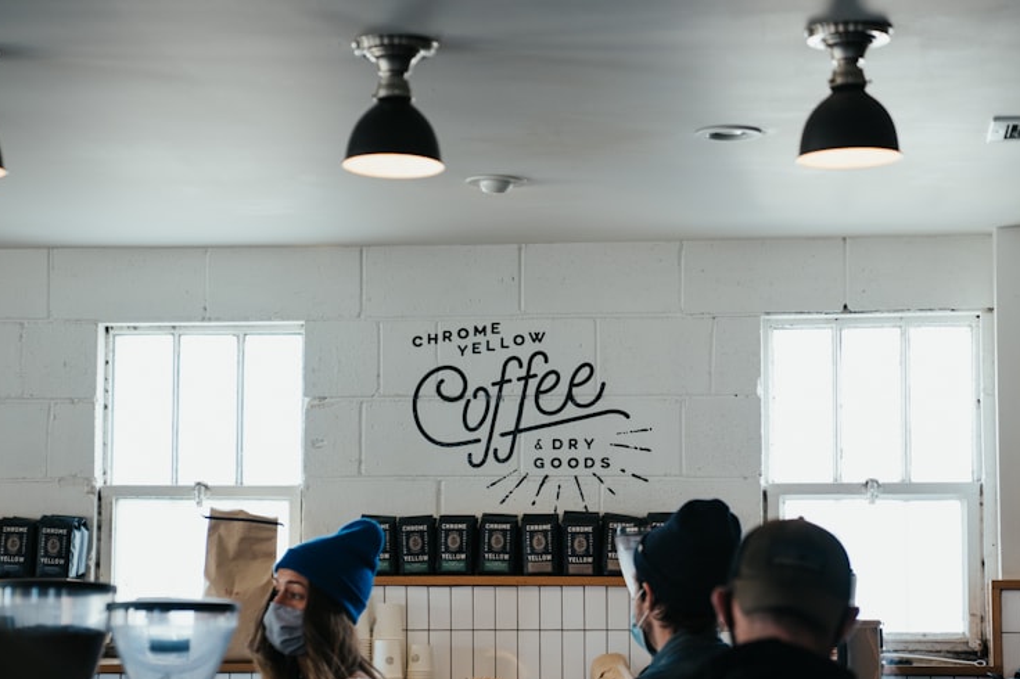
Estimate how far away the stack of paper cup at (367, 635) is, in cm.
591.8
